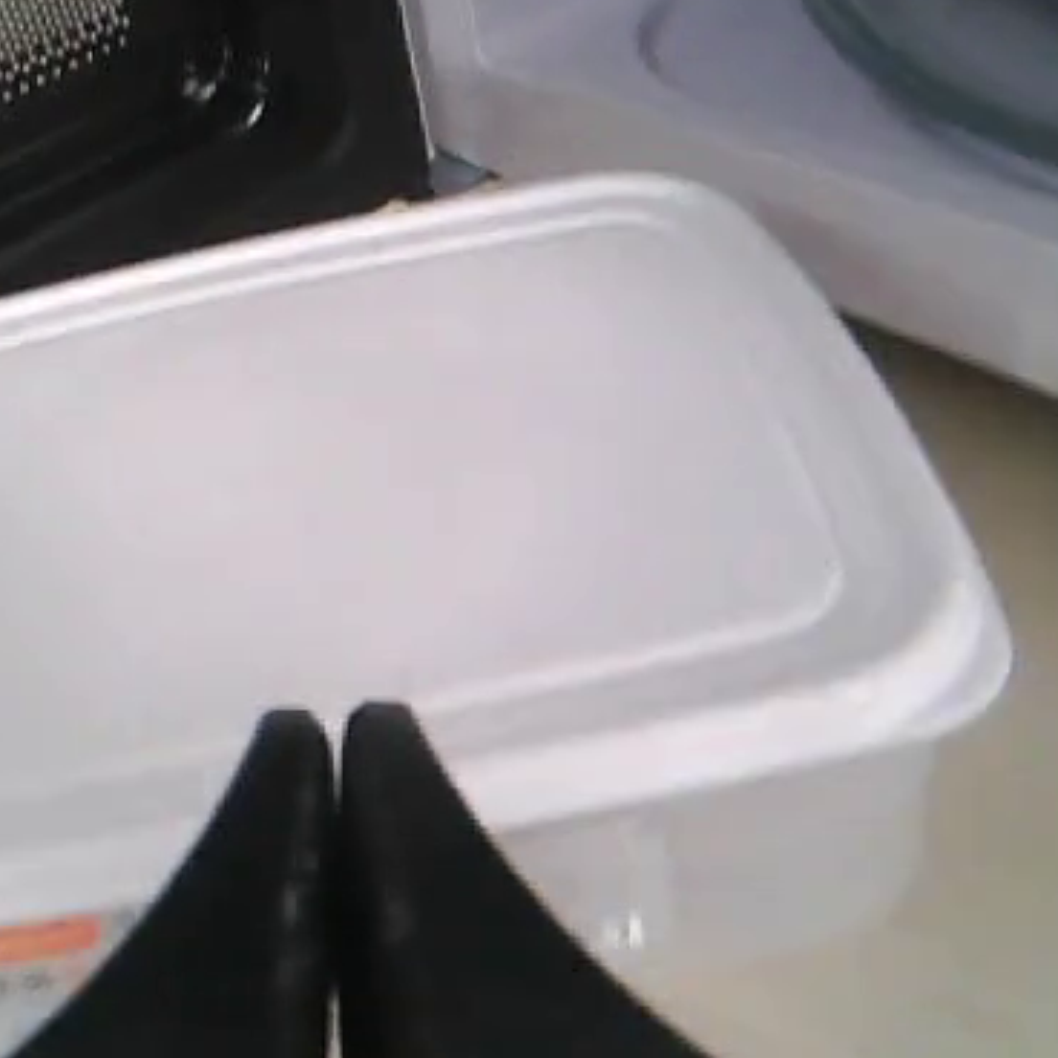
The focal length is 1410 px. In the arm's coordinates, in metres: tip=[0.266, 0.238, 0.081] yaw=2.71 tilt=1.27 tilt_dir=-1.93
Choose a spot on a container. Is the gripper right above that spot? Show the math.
Container: pixel (544, 467)
Where the gripper would land: (402, 1028)
Error right in the picture ~ 0.024 m
Error up in the picture ~ 0.078 m
Picture right, in the arm's axes = (cos(yaw), sin(yaw)) = (cos(2.71), sin(2.71)) = (-0.908, 0.418)
Picture up, in the arm's axes = (-sin(yaw), cos(yaw)) = (-0.418, -0.908)
Move = error right * picture right + error up * picture up = 0.024 * (-0.908, 0.418) + 0.078 * (-0.418, -0.908) = (-0.054, -0.061) m
Goal = tip + move = (0.266, 0.238) + (-0.054, -0.061) = (0.212, 0.177) m
Length of the move = sqrt((-0.054)**2 + (-0.061)**2) = 0.081 m
Lined up (within 0.02 m)? 0.081 >= 0.02, so no
